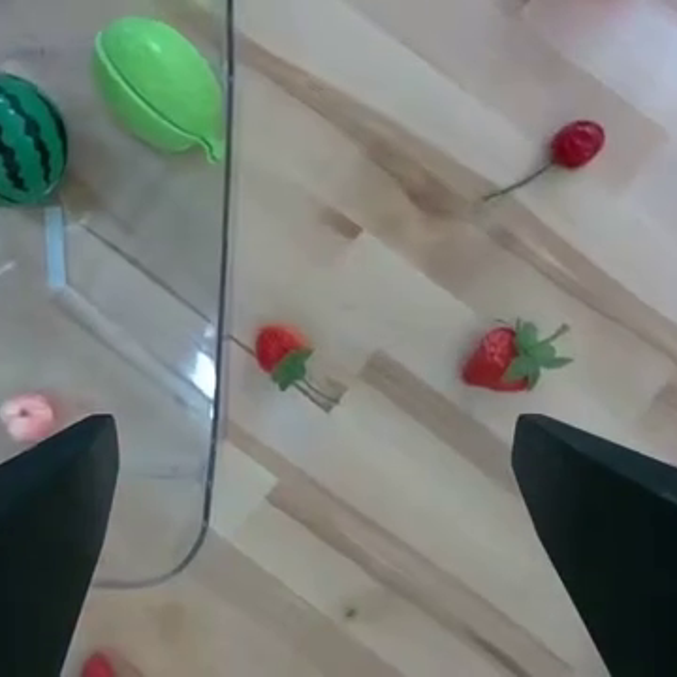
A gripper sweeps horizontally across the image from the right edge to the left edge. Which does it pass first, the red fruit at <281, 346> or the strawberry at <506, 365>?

the strawberry

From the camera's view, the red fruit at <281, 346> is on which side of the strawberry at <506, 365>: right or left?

left

